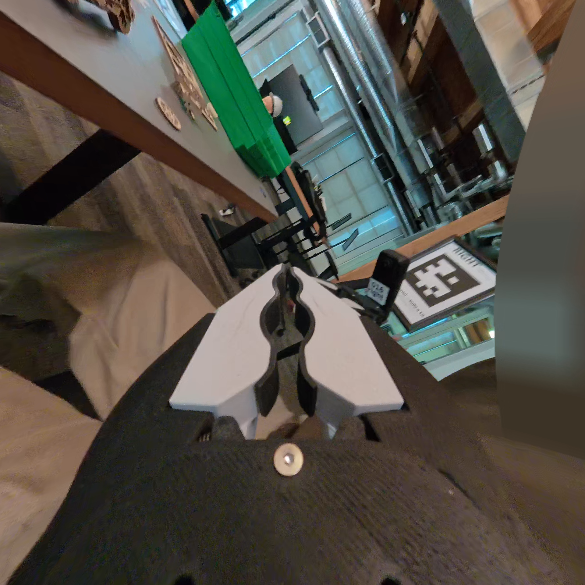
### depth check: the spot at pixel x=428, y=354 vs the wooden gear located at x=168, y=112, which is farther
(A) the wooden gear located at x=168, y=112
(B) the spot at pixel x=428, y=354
(B)

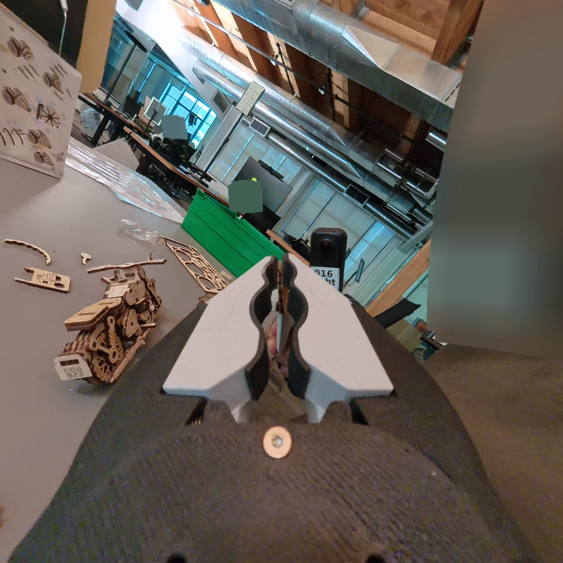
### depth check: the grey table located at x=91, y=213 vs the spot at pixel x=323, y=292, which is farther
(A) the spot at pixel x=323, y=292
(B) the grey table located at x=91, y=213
(B)

